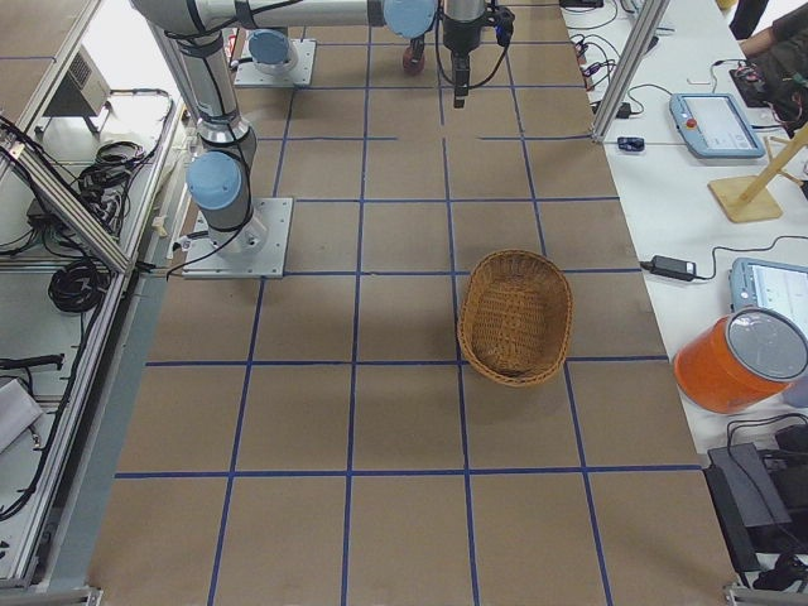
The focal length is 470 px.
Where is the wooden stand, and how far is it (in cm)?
(749, 198), 136.3 cm
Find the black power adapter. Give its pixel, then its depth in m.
(663, 267), 1.254 m
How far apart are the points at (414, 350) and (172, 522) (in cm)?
59.6
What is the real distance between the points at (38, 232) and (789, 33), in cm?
320.2
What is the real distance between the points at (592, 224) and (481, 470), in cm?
72.2
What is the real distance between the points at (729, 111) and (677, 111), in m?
0.177
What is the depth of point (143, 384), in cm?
104.1
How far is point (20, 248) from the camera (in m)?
2.023
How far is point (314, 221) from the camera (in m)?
1.264
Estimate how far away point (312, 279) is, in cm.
117.8
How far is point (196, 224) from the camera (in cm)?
124.5
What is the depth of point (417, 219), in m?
1.268
